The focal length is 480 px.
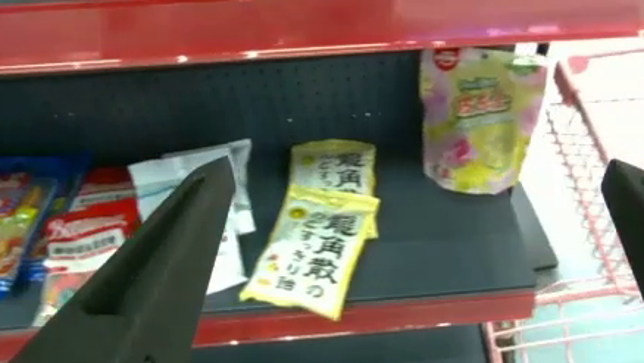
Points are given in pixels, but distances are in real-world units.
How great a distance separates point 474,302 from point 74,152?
0.649m

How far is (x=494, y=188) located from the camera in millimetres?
682

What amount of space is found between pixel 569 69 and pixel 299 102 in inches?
14.86

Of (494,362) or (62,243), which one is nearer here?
(62,243)

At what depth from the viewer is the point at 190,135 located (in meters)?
0.783

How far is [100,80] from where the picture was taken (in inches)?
28.46

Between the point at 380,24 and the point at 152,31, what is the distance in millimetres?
143

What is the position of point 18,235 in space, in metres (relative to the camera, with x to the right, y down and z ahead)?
(-0.408, 0.075, 0.704)

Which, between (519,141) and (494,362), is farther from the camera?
(494,362)

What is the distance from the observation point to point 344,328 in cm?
60.8

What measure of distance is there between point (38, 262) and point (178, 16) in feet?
1.724

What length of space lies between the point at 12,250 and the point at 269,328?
1.193 feet

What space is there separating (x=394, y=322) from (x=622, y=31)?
43.5 cm

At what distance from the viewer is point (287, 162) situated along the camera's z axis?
777mm

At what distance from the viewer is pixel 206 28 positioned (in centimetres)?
31.7

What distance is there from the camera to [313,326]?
0.606 metres

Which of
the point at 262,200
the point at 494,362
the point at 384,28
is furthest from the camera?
the point at 494,362

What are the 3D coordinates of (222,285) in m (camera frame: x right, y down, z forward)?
(-0.124, 0.133, 0.629)

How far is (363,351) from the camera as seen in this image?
0.948m

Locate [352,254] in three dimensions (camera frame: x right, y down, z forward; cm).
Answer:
(4.0, 9.6, 62.3)

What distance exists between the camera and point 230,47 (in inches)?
12.65

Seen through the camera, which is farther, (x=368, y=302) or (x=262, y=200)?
(x=262, y=200)

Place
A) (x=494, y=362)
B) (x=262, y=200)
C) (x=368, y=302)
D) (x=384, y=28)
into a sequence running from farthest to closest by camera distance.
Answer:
(x=494, y=362) → (x=262, y=200) → (x=368, y=302) → (x=384, y=28)
